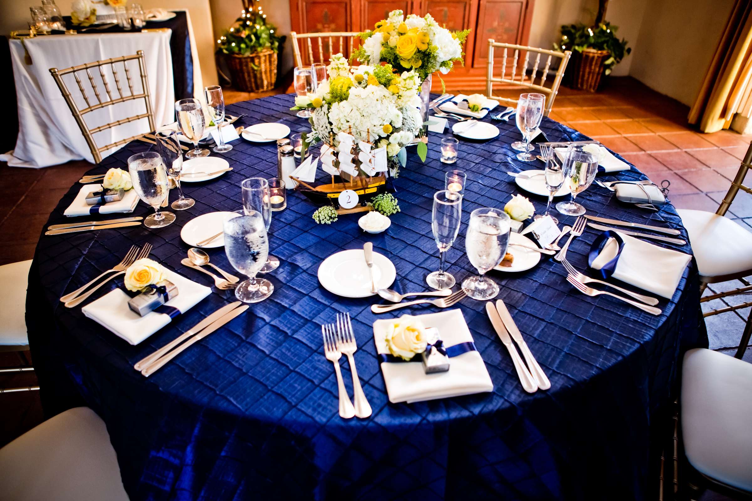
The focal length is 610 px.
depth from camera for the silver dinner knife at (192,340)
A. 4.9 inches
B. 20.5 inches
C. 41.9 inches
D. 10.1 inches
C
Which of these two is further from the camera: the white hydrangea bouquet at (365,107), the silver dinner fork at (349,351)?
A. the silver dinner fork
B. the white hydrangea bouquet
B
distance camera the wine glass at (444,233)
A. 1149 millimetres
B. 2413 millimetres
A
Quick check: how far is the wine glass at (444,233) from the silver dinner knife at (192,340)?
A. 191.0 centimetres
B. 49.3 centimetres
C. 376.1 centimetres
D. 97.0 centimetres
B
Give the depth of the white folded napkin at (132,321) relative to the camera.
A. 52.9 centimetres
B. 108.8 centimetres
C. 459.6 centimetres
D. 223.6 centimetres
B
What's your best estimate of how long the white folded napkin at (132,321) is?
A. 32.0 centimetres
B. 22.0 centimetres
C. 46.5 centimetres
B
